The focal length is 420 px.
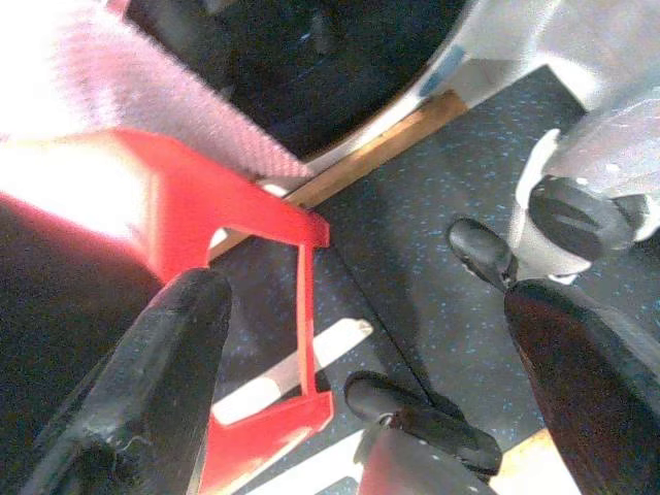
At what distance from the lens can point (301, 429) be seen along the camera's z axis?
0.483 m

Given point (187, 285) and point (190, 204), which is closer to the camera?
point (187, 285)

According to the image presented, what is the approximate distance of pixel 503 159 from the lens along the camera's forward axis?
0.636 meters

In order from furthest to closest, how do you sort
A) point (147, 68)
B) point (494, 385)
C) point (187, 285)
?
point (494, 385), point (147, 68), point (187, 285)

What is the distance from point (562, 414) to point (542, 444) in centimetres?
59.7

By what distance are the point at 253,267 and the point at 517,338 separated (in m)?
0.594

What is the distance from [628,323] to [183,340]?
0.075 metres

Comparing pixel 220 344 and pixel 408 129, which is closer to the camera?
pixel 220 344

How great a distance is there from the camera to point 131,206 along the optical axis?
25.1 cm

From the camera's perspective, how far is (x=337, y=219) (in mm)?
657

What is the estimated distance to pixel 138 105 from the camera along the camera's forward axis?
11.17 inches

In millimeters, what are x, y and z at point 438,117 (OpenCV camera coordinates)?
(172, -211, 682)

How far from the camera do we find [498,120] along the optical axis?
64.6cm

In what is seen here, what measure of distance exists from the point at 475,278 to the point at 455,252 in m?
0.049

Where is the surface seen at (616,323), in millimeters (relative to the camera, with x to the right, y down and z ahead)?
(47, 13, 69)

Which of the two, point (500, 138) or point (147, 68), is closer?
point (147, 68)

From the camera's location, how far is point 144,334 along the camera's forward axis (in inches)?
2.61

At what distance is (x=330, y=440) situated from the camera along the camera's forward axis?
2.003 feet

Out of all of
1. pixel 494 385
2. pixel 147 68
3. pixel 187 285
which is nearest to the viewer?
pixel 187 285

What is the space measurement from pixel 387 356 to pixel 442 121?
385mm

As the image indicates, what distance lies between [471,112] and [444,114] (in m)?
0.044

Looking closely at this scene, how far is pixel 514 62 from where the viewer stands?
0.649 m

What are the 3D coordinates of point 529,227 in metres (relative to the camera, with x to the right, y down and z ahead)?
(0.155, -0.015, 0.329)
